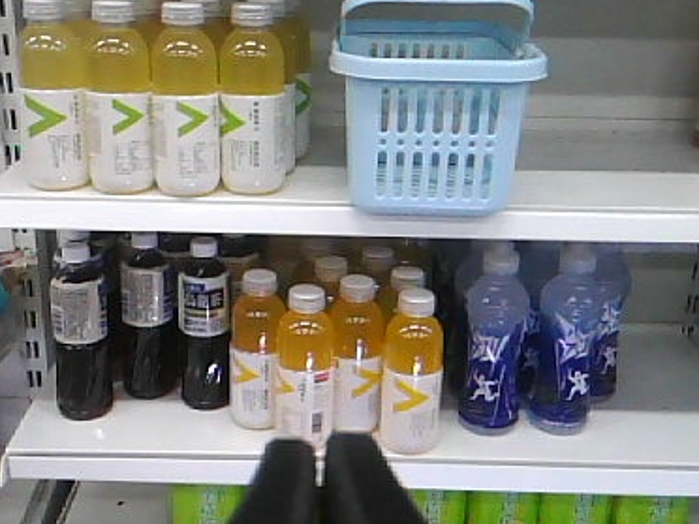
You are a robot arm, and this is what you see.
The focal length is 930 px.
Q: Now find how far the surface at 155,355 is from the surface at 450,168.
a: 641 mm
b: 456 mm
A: b
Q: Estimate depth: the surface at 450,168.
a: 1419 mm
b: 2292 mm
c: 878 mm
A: c
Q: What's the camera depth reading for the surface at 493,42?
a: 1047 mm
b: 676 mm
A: a
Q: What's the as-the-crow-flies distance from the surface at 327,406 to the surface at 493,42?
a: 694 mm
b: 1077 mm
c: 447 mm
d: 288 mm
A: c
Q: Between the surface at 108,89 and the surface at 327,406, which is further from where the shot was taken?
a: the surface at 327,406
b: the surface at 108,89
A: a
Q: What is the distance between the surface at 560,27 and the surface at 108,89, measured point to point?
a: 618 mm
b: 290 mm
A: a
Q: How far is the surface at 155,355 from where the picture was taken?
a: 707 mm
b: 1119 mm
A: b
